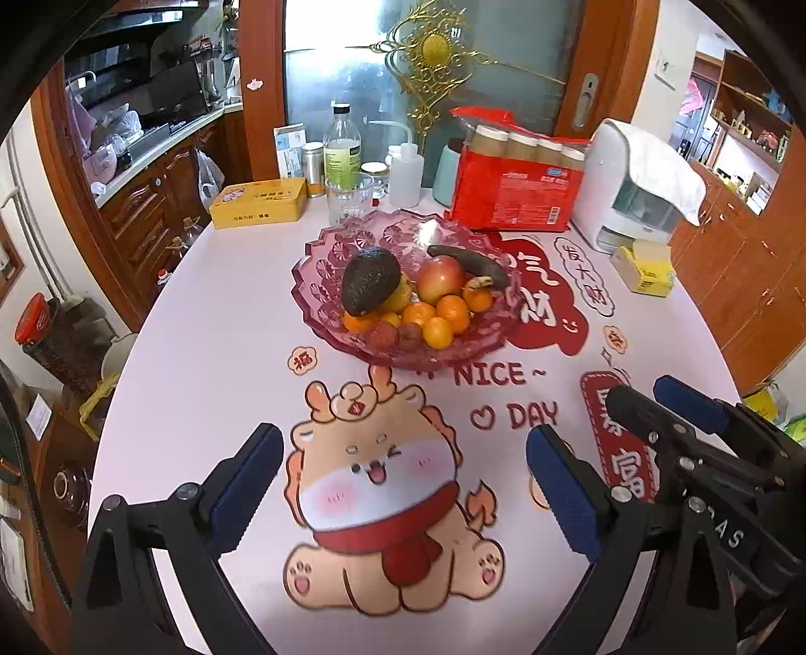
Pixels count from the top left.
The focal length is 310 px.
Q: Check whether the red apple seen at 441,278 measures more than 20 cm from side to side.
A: no
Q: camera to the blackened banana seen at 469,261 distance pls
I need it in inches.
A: approx. 15.1 in
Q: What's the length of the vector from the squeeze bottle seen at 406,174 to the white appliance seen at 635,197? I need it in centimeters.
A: approx. 46.9 cm
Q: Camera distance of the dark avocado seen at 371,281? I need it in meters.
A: approx. 0.286 m
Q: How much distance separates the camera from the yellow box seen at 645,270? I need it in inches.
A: approx. 18.6 in
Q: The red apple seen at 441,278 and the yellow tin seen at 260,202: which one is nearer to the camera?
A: the red apple
